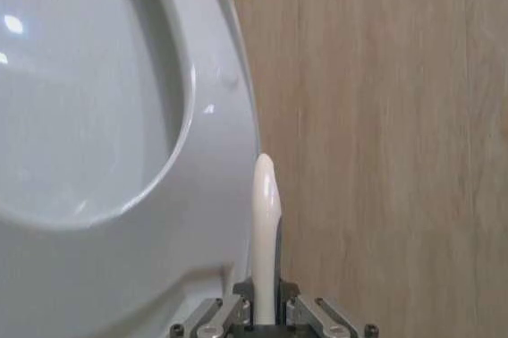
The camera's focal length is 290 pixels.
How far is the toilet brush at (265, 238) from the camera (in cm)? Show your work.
Actual size ≈ 1.6 cm
Endpoints: (251, 238), (277, 239)
Size in pixels = √((277 - 251)² + (239 - 238)²) = 26 px
Depth = focal length × actual size / size in pixels = 290 × 1.6 / 26 = 17.8 cm
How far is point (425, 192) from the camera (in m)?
0.49
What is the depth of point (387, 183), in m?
0.53
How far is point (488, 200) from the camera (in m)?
0.43
